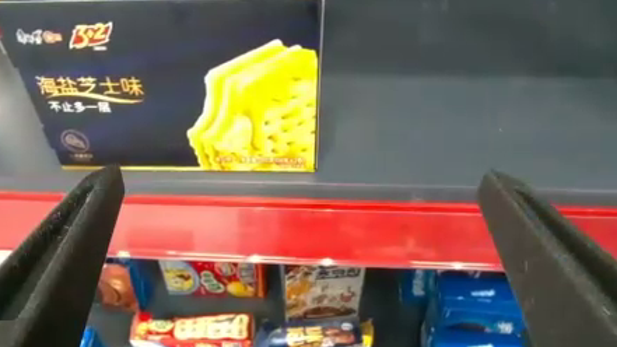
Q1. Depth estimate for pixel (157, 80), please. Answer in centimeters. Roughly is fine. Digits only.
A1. 23

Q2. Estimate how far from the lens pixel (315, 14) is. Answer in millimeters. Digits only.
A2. 211

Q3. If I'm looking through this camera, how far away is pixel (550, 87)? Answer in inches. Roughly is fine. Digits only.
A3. 13

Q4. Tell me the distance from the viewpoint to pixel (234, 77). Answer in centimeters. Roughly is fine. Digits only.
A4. 23

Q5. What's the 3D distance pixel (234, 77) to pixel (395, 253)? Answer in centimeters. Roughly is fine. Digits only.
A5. 13

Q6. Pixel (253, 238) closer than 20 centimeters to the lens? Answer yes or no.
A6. No

